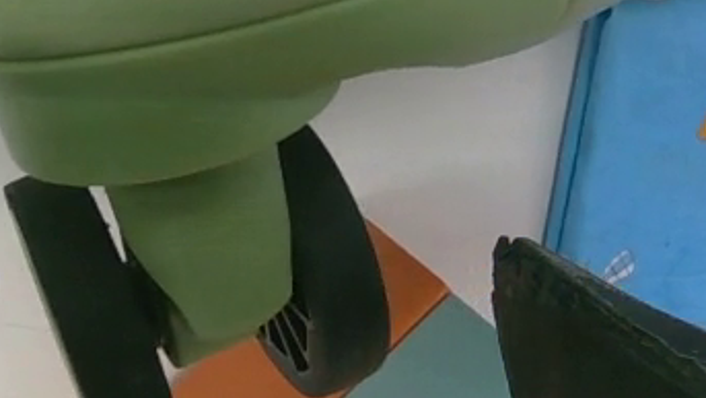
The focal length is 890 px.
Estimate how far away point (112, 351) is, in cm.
13.1
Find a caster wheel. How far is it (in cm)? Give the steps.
Location: (95, 306)
Opposite edges: (60, 340), (145, 309)
Span in pixels = sqrt((145 - 60)**2 + (340 - 309)**2) = 90 px
Physical span ~ 1.3 cm
Distance = focal length * physical span / span in pixels = 890 * 1.3 / 90 = 12.9 cm
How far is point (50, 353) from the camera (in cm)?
34.9
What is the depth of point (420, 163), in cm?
38.1
